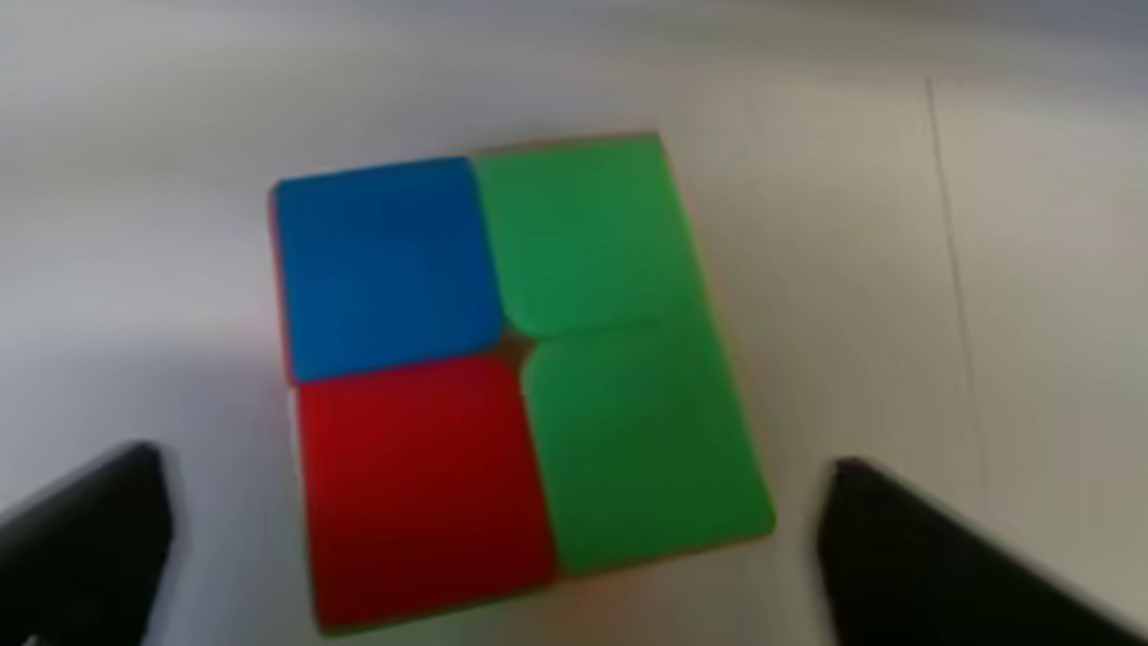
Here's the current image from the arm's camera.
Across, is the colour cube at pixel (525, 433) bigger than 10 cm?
no
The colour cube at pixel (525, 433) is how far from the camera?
around 94 mm
